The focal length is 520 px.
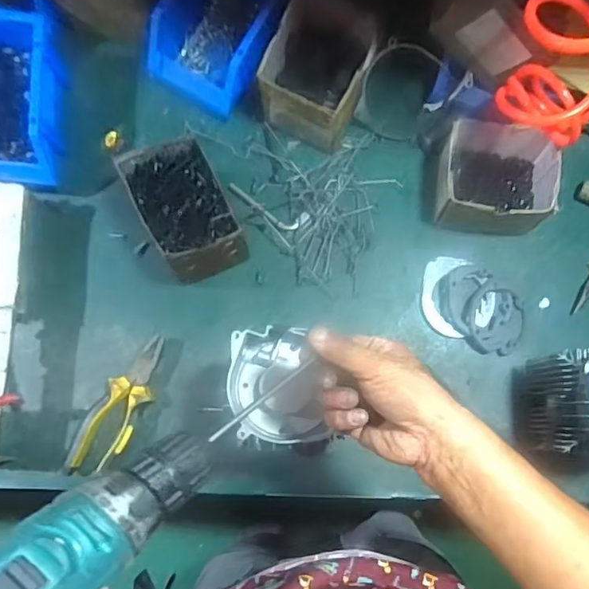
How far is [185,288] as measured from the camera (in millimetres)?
744

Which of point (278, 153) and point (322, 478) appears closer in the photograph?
point (322, 478)

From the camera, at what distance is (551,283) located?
71.6cm

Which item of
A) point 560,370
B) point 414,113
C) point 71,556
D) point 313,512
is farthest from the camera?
point 313,512

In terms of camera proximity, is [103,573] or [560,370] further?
[560,370]

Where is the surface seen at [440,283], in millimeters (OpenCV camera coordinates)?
(210, -13, 727)

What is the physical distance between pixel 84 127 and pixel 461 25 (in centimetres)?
49.8

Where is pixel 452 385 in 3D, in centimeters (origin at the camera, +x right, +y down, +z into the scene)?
(22.7, 13.0, 70.7)

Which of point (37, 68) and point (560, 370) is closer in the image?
point (560, 370)

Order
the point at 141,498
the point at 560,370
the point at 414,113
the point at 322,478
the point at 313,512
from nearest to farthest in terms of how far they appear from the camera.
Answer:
the point at 141,498, the point at 560,370, the point at 322,478, the point at 414,113, the point at 313,512

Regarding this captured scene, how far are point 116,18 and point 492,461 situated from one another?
0.712 meters

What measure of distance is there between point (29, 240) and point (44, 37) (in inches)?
9.32

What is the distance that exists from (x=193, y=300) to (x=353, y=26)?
0.411 metres

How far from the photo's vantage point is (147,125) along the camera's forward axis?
80.3 cm

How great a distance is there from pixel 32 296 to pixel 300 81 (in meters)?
0.445

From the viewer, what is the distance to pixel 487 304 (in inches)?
27.99

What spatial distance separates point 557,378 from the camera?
0.557 m

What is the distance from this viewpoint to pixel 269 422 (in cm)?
54.0

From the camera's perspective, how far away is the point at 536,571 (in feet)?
1.041

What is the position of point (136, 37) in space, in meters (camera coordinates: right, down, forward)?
(-0.184, -0.313, 0.788)

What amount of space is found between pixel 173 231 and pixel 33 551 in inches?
18.14

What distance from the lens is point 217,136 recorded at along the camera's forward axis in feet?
2.614

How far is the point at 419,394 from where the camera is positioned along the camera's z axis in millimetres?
369
